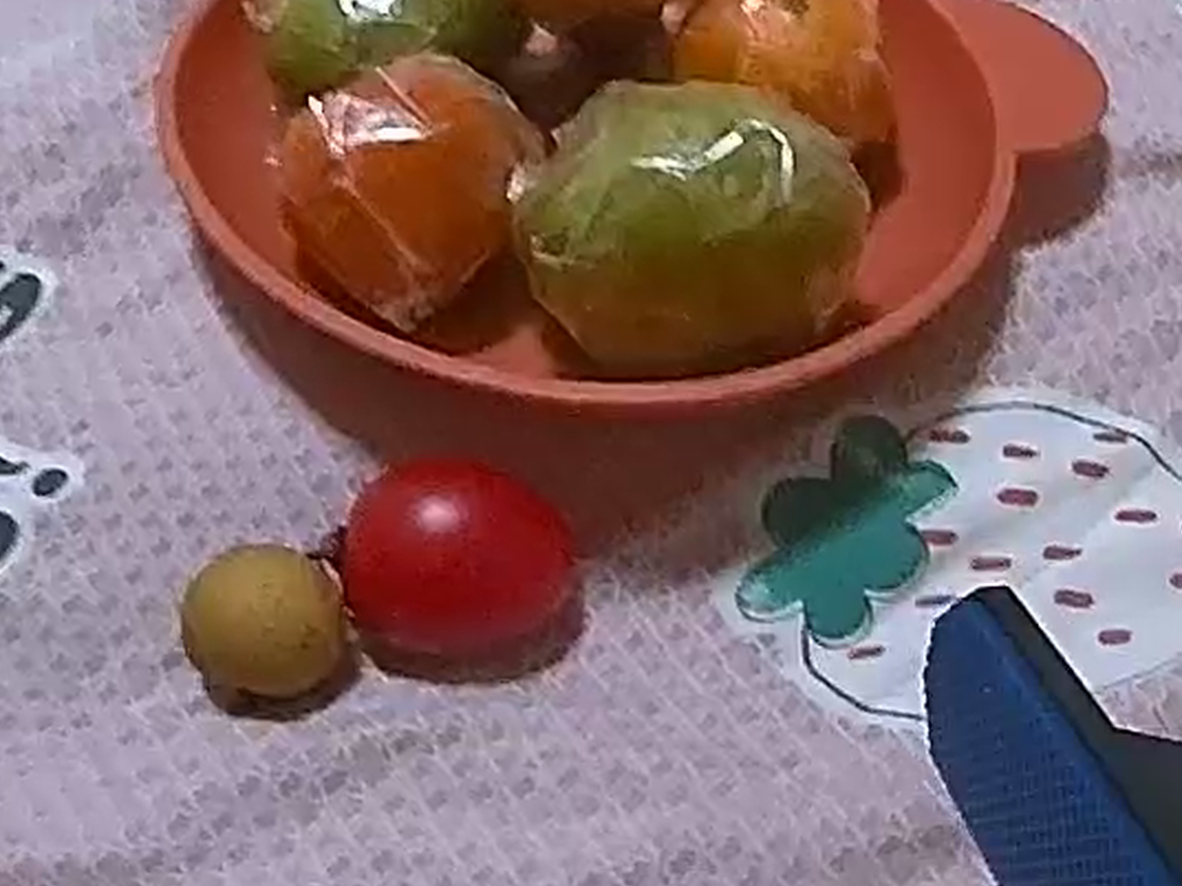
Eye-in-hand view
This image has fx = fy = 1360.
- How wide does the red tomato measure, in millimetres?
- 33 mm
- which one closer to camera, the red tomato or the orange plate?
- the red tomato
- Taking depth into account, what's the distance between the orange plate at (995, 95) and the red tomato at (457, 563), in millimetres?
- 120 mm
